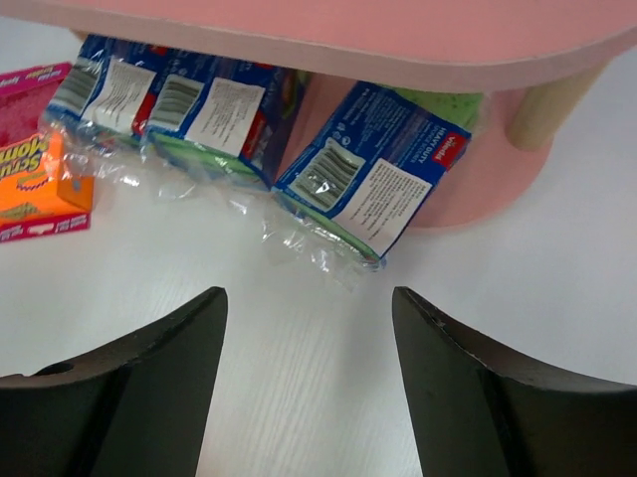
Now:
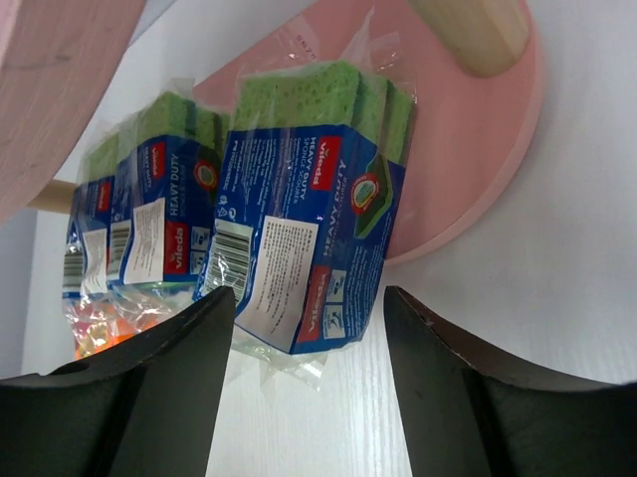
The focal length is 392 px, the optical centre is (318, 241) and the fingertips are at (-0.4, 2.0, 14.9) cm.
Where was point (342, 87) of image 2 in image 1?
[475, 109]
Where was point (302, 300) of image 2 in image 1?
[400, 228]
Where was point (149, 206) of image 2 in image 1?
[240, 85]
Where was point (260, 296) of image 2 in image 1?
[355, 211]
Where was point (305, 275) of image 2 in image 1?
[409, 212]
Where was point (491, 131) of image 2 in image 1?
[508, 181]
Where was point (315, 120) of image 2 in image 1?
[447, 117]
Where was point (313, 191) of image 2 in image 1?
[433, 162]
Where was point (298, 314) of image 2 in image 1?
[393, 236]
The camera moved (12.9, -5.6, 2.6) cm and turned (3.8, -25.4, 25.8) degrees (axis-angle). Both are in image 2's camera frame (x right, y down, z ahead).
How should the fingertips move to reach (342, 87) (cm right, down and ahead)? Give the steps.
In image 1: (475, 109)
Lens distortion: small
Without the rotation = (475, 109) rotated by (-3.8, 25.4, -25.8) degrees = (621, -11)
Shift in x = 621 - 342 = 279 px
Pixels from centre = 621 - 318 = 303 px
Depth = (focal length × move right - pixels from centre × move ahead) / shift = (392 × 12.9 - 303 × 2.6) / 279 = (5056.8 - 787.8) / 279 = 4269 / 279 = 15.3 cm
Right of the camera = (x - centre x) × depth / focal length = (342 - 318) × 15.3 / 392 = 0.9 cm
Down from the camera = (y - centre y) × depth / focal length = (87 - 241) × 15.3 / 392 = -6.0 cm
Offset = (right, down, depth) - fingertips = (0.9, -6.0, 15.3) - (-0.4, 2.0, 14.9) = (1.3, -8.0, 0.4) cm
Would closing now pinch that exact spot? no
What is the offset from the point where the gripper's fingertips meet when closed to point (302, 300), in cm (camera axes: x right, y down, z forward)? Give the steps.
In image 1: (400, 228)
Lens distortion: small
Without the rotation = (400, 228) rotated by (-3.8, 25.4, -25.8) degrees = (596, 167)
Shift in x = 596 - 302 = 294 px
Pixels from centre = 596 - 318 = 278 px
Depth = (focal length × move right - pixels from centre × move ahead) / shift = (392 × 12.9 - 278 × 2.6) / 294 = (5056.8 - 722.8) / 294 = 4334 / 294 = 14.7 cm
Right of the camera = (x - centre x) × depth / focal length = (302 - 318) × 14.7 / 392 = -0.6 cm
Down from the camera = (y - centre y) × depth / focal length = (300 - 241) × 14.7 / 392 = 2.2 cm
Offset = (right, down, depth) - fingertips = (-0.6, 2.2, 14.7) - (-0.4, 2.0, 14.9) = (-0.2, 0.2, -0.2) cm
Would closing now pinch that exact spot? yes
